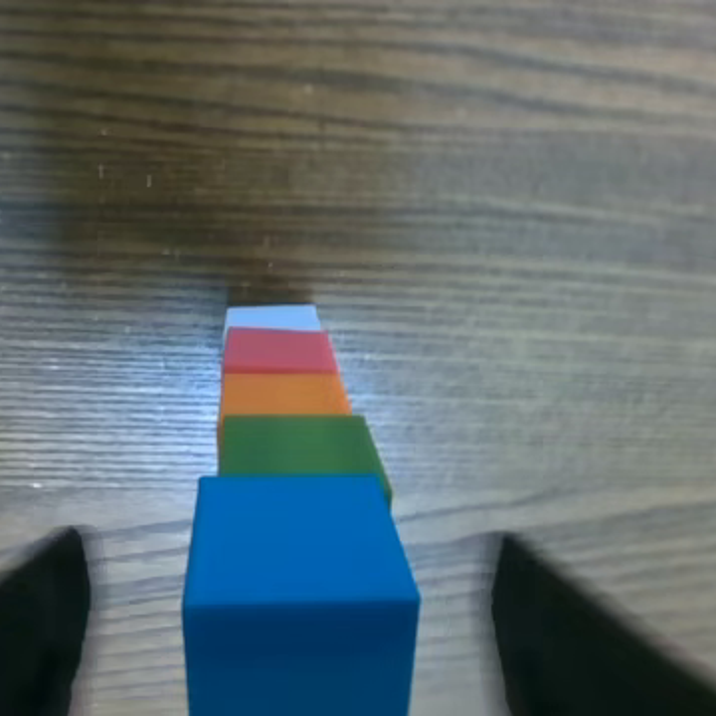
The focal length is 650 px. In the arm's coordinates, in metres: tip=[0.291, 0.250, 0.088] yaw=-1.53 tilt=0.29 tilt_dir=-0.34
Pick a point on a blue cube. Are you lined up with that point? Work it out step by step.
Blue cube: pixel (299, 595)
Going straight down, the gripper lands at: (292, 558)
Offset right in the image ≈ 0.000 m
Offset up in the image ≈ 0.009 m, after correcting for the viewing angle (in raw pixels, the point is below the landing spot)
Image right, in the arm's axes = (cos(yaw), sin(yaw)) = (cos(-1.53), sin(-1.53)) = (0.041, -0.999)
Image up, in the arm's axes = (-sin(yaw), cos(yaw)) = (0.999, 0.041)
Move = offset right * image right + offset up * image up = 0.000 * (0.041, -0.999) + 0.009 * (0.999, 0.041) = (0.009, 0.000) m
Target = tip + move = (0.291, 0.250) + (0.009, 0.000) = (0.300, 0.250) m
Distance to move = sqrt(0.009^2 + 0.000^2) = 0.009 m
Lined up (within 0.02 m)? 0.009 < 0.02, so yes
